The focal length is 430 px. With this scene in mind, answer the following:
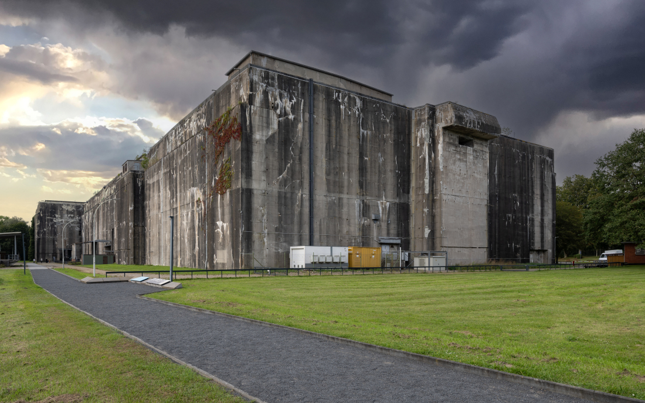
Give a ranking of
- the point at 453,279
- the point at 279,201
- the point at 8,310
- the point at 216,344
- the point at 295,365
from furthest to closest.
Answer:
the point at 279,201
the point at 453,279
the point at 8,310
the point at 216,344
the point at 295,365

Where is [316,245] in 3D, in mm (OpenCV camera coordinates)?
(-660, 4745, 46125)

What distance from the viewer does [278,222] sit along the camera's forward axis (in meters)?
43.8

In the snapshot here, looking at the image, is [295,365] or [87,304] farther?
[87,304]

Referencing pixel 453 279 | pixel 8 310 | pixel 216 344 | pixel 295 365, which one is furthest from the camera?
pixel 453 279

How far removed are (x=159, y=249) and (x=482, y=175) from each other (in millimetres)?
47699

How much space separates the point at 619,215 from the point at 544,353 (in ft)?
164

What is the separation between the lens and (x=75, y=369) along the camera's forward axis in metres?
7.79

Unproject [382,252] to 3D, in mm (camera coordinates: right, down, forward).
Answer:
(6882, 5875, 49281)

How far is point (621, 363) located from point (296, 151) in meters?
38.8

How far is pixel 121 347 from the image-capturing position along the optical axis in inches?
375

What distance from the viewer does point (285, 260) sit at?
144ft

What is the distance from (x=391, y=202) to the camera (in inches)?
2055

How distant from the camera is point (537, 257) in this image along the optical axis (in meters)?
67.2

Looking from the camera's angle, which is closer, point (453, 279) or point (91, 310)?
point (91, 310)

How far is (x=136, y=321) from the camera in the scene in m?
13.2

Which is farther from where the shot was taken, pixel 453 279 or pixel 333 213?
pixel 333 213

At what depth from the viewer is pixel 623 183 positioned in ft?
166

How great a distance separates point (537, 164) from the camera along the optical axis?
68.5 meters

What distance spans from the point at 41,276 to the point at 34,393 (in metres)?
39.5

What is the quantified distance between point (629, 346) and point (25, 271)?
57252mm

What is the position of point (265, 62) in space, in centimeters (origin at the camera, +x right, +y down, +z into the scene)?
(-628, -1546, 4778)

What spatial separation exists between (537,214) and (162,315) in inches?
2600
